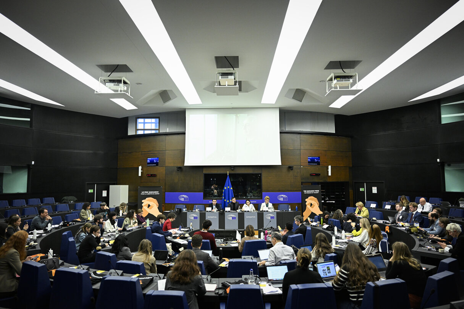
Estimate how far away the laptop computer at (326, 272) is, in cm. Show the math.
Endpoints: (324, 261), (327, 281)
True size ≈ 27.7 cm
Size in the image = √((327 − 324)² + (281 − 261)²) = 20 px
Focal length ≈ 270 px
Distance = focal length × true size ÷ size in the image = 270 × 27.7 ÷ 20 = 373.9 cm
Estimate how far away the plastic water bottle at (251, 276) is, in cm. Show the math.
Endpoints: (251, 268), (251, 284)
True size ≈ 20.2 cm
Size in the image = 284 − 268 = 16 px
Distance = focal length × true size ÷ size in the image = 270 × 20.2 ÷ 16 = 340.9 cm
